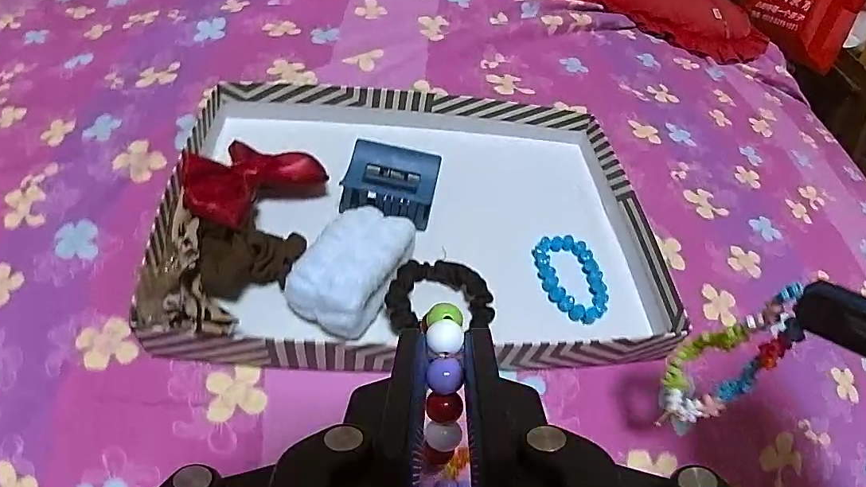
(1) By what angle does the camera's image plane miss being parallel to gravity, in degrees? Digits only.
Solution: 50
